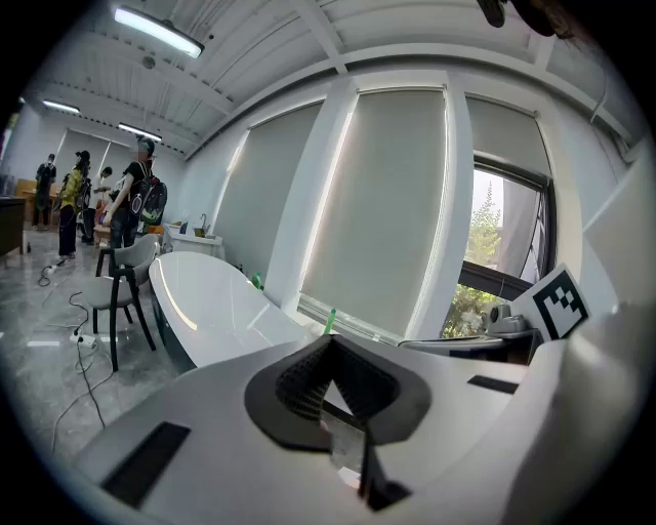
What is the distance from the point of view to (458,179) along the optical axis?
56.9cm

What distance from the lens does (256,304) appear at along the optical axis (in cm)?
101.0

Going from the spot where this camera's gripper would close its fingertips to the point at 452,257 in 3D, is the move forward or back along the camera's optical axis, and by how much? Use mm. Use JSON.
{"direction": "forward", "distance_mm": 463}

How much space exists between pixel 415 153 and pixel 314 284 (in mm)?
1150

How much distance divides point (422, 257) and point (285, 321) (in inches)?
34.78

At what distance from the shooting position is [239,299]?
1.08 metres

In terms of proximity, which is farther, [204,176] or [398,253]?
[204,176]

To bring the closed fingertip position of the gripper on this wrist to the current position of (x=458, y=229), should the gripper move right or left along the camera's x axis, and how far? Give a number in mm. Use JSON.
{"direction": "right", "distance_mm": 577}

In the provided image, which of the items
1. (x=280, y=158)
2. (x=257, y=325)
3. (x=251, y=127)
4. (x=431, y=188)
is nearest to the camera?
(x=431, y=188)

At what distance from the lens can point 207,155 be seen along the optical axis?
2.40m

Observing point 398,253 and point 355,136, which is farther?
point 355,136

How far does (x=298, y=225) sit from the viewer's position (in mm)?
996

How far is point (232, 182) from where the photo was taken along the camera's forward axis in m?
1.81

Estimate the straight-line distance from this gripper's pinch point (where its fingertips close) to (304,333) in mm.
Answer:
789

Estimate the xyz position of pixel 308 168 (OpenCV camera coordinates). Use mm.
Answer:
(-147, -657, 1007)

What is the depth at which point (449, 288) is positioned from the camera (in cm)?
56.8

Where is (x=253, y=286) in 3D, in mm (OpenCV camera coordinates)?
(-561, 197, 1084)

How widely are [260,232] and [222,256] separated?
0.52 metres

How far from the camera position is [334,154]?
1.05 m

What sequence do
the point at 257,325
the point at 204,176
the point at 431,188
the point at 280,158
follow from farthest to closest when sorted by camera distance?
the point at 204,176
the point at 280,158
the point at 257,325
the point at 431,188

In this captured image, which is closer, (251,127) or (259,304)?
(259,304)

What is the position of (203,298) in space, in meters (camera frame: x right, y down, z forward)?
(-0.995, 0.308, 1.016)

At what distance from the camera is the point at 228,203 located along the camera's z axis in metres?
1.78

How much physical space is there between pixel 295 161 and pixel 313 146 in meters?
0.38

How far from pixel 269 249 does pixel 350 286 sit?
82.4 centimetres

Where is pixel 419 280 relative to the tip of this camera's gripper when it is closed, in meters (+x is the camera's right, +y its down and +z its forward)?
(0.505, 0.060, 0.684)

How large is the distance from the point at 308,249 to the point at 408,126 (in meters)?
1.20
